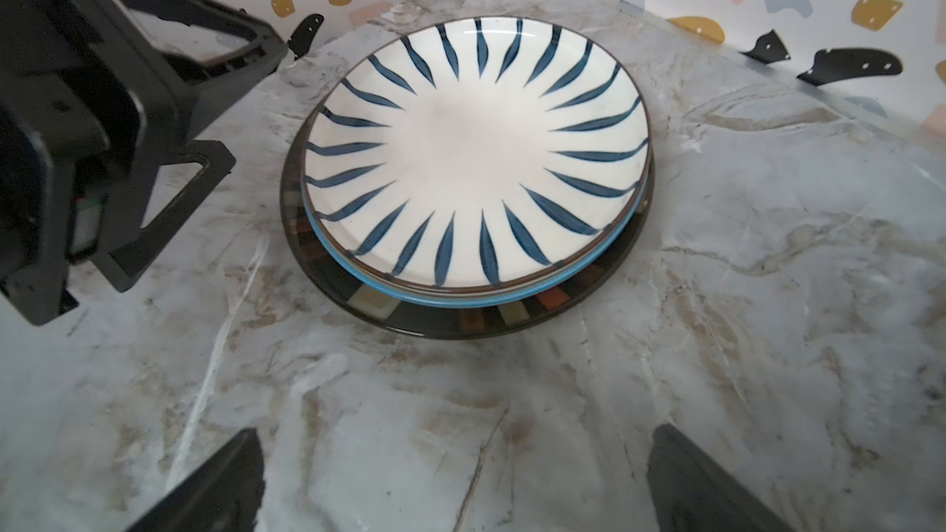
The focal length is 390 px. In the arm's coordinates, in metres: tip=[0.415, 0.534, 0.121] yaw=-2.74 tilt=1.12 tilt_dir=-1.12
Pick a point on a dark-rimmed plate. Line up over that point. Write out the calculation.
Dark-rimmed plate: pixel (451, 323)
Spot straight below the gripper: (476, 490)
Gap right in the picture ~ -0.008 m
Gap up in the picture ~ 0.061 m
Picture right, in the arm's axes = (cos(yaw), sin(yaw)) = (cos(-2.74), sin(-2.74)) = (-0.920, -0.391)
Picture up, in the arm's axes = (-sin(yaw), cos(yaw)) = (0.391, -0.920)
Move = gap right * picture right + gap up * picture up = -0.008 * (-0.920, -0.391) + 0.061 * (0.391, -0.920) = (0.031, -0.053) m
New position = tip + move = (0.415, 0.534) + (0.031, -0.053) = (0.446, 0.481) m
Distance to move = sqrt(0.031**2 + (-0.053)**2) = 0.061 m
Lined up before moving (within 0.02 m)? 0.061 >= 0.02, so no
